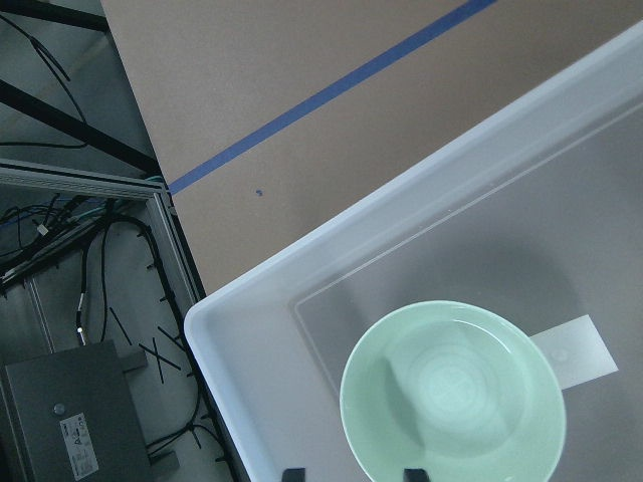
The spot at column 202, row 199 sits 38.0 centimeters from the camera.
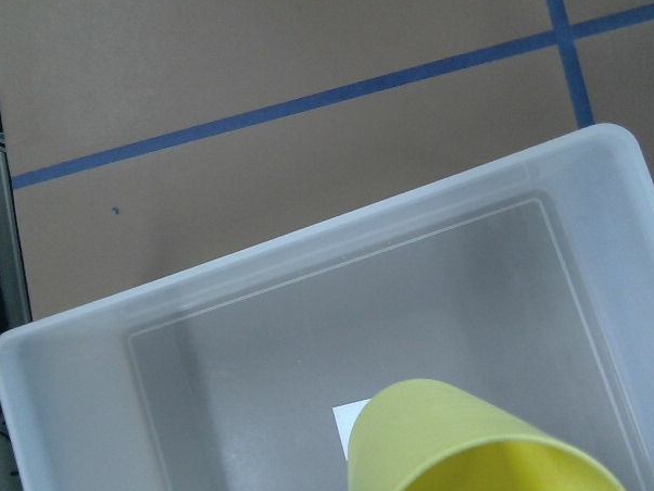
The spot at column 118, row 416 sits 32.7 centimeters from the camera.
